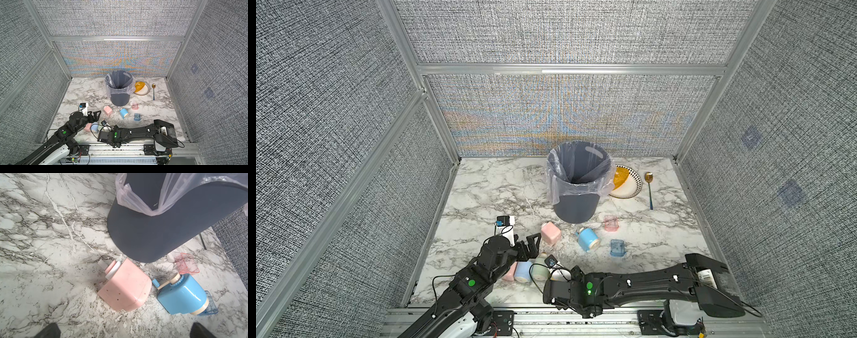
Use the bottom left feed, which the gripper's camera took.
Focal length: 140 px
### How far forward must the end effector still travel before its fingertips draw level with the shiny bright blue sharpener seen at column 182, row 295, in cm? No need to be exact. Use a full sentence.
The along-axis distance from the fingertips to the shiny bright blue sharpener seen at column 182, row 295 works out to 14 cm.

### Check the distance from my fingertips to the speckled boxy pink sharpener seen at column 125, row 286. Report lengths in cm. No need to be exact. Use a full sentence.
Distance from the claw tips to the speckled boxy pink sharpener seen at column 125, row 286 is estimated at 10 cm.

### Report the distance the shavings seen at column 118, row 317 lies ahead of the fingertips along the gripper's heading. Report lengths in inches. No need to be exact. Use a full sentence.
For the fingertips to be even with the shavings seen at column 118, row 317, the arm must advance 4 in.

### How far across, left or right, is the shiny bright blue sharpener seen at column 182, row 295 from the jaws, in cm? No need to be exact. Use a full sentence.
Measured sideways from the fingers, the position of the shiny bright blue sharpener seen at column 182, row 295 is 12 cm right.

